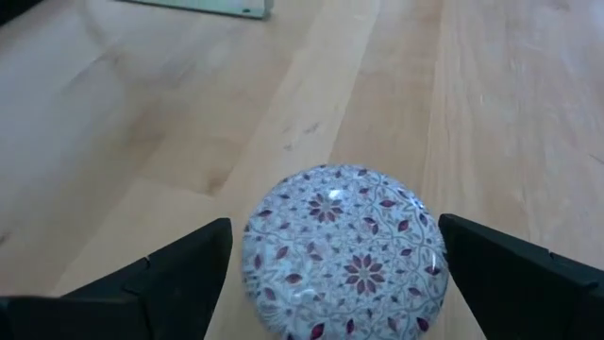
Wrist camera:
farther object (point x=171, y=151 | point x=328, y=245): Point x=171, y=151.
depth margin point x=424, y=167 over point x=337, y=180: 5.4 cm.
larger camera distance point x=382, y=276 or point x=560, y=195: Point x=560, y=195.
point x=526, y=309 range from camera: 7.0 cm.
